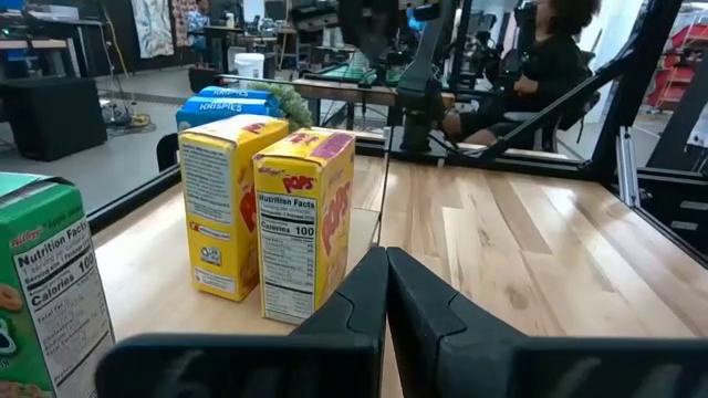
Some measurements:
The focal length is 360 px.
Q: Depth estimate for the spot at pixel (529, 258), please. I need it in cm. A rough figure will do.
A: About 44 centimetres from the camera.
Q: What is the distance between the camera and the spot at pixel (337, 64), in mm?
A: Roughly 2101 millimetres from the viewpoint.
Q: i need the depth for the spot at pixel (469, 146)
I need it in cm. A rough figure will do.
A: I'd estimate 82 centimetres.
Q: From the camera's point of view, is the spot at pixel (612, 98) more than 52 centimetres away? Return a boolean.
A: True
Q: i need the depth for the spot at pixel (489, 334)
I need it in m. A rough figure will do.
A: Approximately 0.06 metres.
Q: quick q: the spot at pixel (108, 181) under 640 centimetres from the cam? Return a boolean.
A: True
